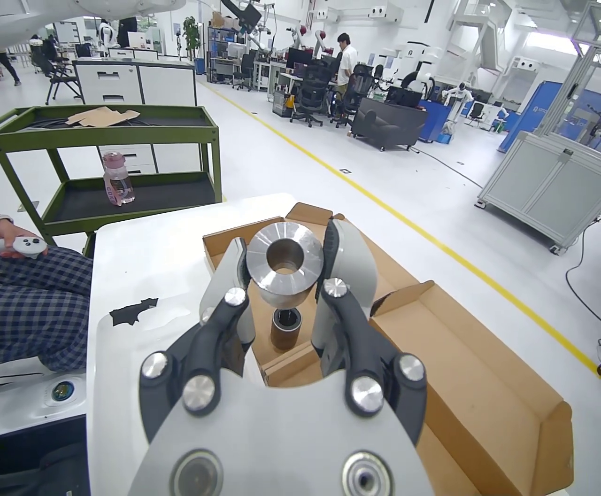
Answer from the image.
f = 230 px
Query: Tell me how far into the scene the point at (345, 119) sits, measured from the camera. Measure in metres. Digits only.
Result: 4.18
Query: Please give distance of the sleeve @ (285, 329) from the point at (250, 124). Measure in metres. Digits only.
Result: 3.70
Query: Pick the nearer of the point at (250, 124) and the green cart @ (163, 195).
Result: green cart @ (163, 195)
Query: Would you say the sleeve @ (285, 329) lies more than 0.6 m from where the camera is? True or false?
Result: false
Query: Give me the range from the camera to the point at (439, 95). Measure in metres. Digits only.
Result: 3.67
